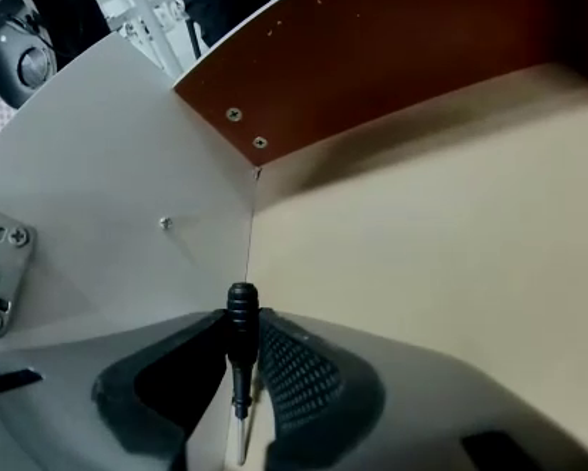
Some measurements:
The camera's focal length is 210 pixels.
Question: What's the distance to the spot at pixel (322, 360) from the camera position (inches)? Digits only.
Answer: 2.7

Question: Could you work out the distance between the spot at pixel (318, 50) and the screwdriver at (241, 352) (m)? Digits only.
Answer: 0.177

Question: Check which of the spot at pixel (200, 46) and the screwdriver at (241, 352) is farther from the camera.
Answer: spot at pixel (200, 46)

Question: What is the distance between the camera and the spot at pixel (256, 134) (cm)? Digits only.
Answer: 15.5

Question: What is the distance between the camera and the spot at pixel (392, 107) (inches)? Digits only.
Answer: 5.2

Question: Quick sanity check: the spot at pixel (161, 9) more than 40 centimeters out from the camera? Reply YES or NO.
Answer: YES

